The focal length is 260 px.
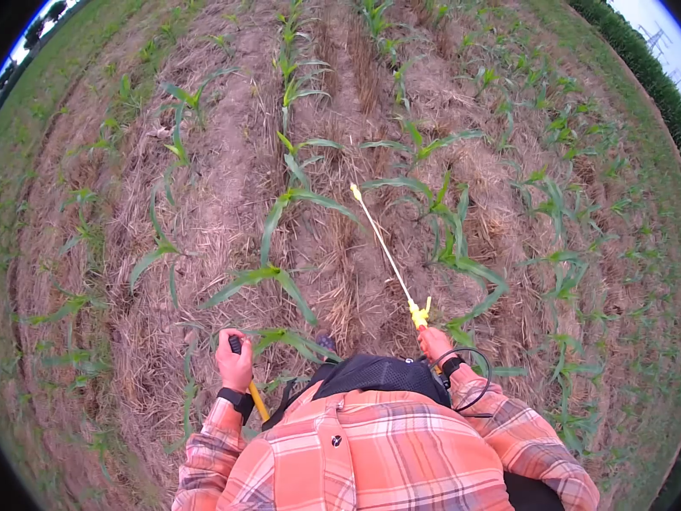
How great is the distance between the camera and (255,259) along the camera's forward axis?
1.144 metres

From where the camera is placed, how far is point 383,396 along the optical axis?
308 mm

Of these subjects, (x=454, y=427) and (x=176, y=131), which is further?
(x=176, y=131)

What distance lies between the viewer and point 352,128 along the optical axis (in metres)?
1.470

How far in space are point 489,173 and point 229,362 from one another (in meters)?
1.671

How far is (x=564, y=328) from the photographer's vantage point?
1286mm

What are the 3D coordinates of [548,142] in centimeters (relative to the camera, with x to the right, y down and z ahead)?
(173.6, -97.5, 153.6)

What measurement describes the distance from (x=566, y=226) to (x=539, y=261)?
1.865 feet

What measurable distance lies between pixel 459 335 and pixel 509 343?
533 millimetres

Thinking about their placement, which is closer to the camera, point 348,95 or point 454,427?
point 454,427

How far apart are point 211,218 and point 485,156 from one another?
5.572 ft

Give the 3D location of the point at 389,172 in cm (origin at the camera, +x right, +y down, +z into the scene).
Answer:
(27.1, -46.6, 138.9)

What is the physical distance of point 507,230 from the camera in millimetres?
1186

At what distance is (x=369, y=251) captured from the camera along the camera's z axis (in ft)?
4.326

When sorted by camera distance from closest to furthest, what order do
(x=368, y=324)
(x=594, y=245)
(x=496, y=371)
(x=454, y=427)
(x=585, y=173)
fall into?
(x=454, y=427) → (x=496, y=371) → (x=368, y=324) → (x=594, y=245) → (x=585, y=173)

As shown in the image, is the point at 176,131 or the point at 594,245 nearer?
the point at 176,131

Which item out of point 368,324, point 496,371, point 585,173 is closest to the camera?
point 496,371

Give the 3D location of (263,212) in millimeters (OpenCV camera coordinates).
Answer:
(-385, -215, 1264)

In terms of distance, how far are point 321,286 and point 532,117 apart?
2493 millimetres

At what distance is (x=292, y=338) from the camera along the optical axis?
1.000m

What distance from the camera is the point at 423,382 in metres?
0.350

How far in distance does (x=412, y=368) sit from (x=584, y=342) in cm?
203.7

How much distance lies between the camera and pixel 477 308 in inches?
38.23
